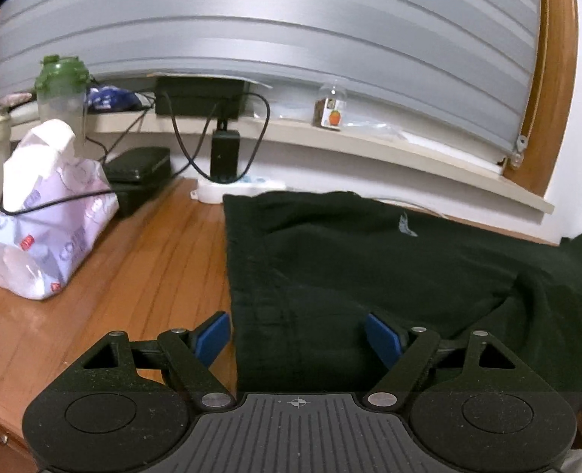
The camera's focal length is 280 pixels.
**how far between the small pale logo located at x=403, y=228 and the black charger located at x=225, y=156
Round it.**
Approx. 27 cm

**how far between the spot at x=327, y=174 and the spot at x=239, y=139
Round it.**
Approx. 17 cm

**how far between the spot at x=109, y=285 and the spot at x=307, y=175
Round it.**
Approx. 34 cm

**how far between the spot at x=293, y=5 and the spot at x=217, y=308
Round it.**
Approx. 47 cm

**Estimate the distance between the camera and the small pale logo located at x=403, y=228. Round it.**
Approx. 39 cm

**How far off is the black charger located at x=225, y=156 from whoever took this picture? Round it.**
Approx. 36 cm

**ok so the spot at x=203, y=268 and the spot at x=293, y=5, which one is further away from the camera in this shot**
The spot at x=293, y=5

